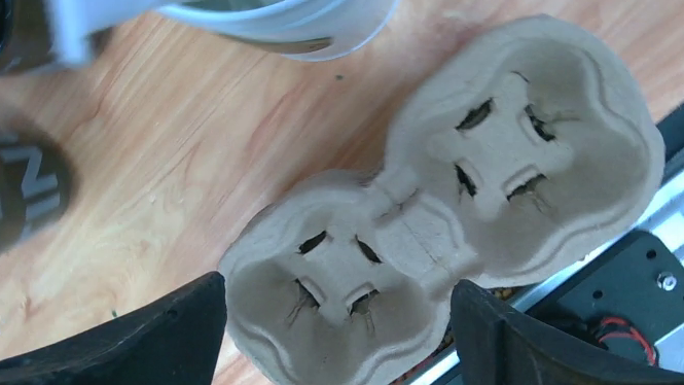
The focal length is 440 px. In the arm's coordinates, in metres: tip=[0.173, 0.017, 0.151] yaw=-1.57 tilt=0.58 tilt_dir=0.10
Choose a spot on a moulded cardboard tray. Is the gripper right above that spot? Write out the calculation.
Moulded cardboard tray: at (540, 139)
Going straight down, the gripper lands at: (353, 223)
Error right in the image ~ 0.093 m
Error up in the image ~ 0.038 m
Image right, in the arm's axes = (cos(yaw), sin(yaw)) = (cos(-1.57), sin(-1.57)) = (0.001, -1.000)
Image up, in the arm's axes = (-sin(yaw), cos(yaw)) = (1.000, 0.001)
Move = error right * image right + error up * image up = 0.093 * (0.001, -1.000) + 0.038 * (1.000, 0.001) = (0.038, -0.093) m
Goal = tip + move = (0.173, 0.017) + (0.038, -0.093) = (0.211, -0.076) m
Distance to move = sqrt(0.038**2 + (-0.093)**2) = 0.100 m
Lined up (within 0.02 m)? 0.100 >= 0.02, so no
